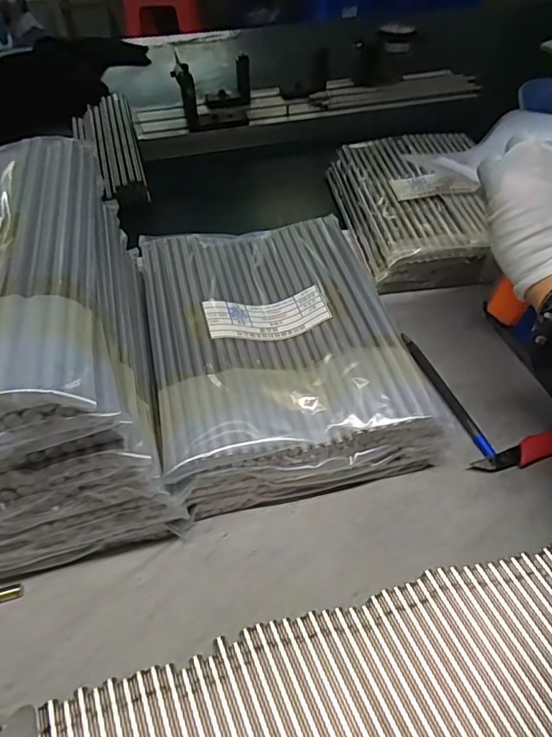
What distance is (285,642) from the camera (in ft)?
1.00

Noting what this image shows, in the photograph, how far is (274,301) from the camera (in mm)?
423

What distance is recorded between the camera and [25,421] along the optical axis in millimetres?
221

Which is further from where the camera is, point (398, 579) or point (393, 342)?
point (393, 342)

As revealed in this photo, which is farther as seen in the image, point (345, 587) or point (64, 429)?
point (345, 587)

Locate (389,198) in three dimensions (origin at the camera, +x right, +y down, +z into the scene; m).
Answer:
(0.117, -0.175, 0.527)

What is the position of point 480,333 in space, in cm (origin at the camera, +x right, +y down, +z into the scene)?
(19.1, -3.3, 47.8)

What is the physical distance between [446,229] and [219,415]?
0.992 ft

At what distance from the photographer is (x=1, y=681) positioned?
292 mm

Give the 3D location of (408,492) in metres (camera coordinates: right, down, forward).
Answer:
(0.095, 0.090, 0.369)

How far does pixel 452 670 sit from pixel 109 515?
0.22 metres

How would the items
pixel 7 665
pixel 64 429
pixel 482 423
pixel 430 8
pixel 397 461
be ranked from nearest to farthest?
1. pixel 64 429
2. pixel 7 665
3. pixel 397 461
4. pixel 482 423
5. pixel 430 8

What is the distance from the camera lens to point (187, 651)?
302 millimetres

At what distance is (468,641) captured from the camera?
30.4 centimetres

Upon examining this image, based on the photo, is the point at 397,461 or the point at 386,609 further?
the point at 397,461

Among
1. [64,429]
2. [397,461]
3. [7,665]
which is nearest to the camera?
[64,429]

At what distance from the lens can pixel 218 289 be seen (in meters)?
0.42

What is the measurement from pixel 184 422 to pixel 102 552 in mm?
104

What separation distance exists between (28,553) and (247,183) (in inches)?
28.60

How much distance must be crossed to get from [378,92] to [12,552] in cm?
71.7

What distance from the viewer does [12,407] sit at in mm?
213

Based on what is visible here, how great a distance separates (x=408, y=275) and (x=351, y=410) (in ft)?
0.66

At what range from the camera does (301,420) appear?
0.34 meters
